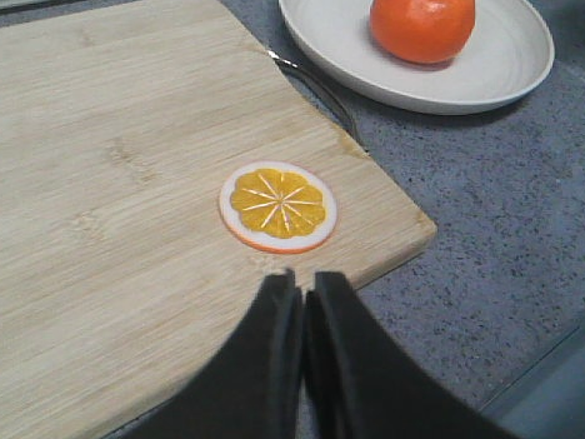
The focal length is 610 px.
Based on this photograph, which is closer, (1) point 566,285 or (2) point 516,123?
(1) point 566,285

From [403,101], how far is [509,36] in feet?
0.486

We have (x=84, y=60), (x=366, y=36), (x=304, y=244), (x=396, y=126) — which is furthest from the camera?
(x=366, y=36)

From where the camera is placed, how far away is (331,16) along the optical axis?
445mm

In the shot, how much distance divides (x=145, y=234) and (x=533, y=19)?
0.335 m

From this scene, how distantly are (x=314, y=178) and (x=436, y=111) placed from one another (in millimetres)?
107

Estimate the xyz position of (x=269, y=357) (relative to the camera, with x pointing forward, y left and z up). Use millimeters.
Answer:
(90, 3, -20)

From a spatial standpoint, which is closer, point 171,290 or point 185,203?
point 171,290

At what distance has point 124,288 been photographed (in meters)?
0.267

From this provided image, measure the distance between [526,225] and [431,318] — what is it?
92mm

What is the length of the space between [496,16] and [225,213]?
303 mm

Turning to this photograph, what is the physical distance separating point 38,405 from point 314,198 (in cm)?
15.1

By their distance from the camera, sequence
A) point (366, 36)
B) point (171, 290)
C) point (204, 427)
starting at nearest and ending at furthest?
point (204, 427)
point (171, 290)
point (366, 36)

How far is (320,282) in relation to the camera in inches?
4.63

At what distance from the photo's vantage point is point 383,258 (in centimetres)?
30.0

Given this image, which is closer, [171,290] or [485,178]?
[171,290]

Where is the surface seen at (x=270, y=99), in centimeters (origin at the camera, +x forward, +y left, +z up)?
(35.4, 1.3, 7.0)

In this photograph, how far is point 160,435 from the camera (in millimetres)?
69

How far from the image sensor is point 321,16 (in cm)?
44.2

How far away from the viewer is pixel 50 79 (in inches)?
13.28

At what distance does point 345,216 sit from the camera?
30.9cm

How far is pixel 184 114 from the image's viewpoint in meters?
0.335

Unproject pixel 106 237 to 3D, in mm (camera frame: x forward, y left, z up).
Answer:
(282, 84, -8)
